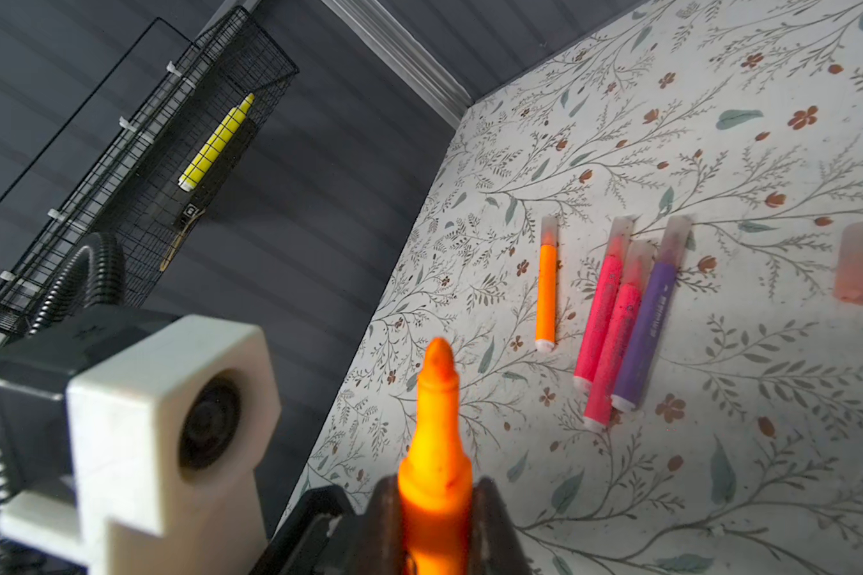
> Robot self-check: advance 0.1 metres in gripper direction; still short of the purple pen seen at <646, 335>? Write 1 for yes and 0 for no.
1
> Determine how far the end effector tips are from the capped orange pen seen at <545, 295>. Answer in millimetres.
291 millimetres
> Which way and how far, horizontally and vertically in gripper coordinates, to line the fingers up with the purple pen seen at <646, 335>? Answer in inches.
right 5.5 inches; down 3.2 inches
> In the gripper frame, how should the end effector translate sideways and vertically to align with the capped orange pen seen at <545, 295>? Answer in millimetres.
right 96 millimetres; down 105 millimetres
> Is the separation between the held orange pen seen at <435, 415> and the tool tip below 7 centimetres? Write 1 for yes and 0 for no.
1
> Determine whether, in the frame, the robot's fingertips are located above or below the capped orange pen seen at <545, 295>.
below
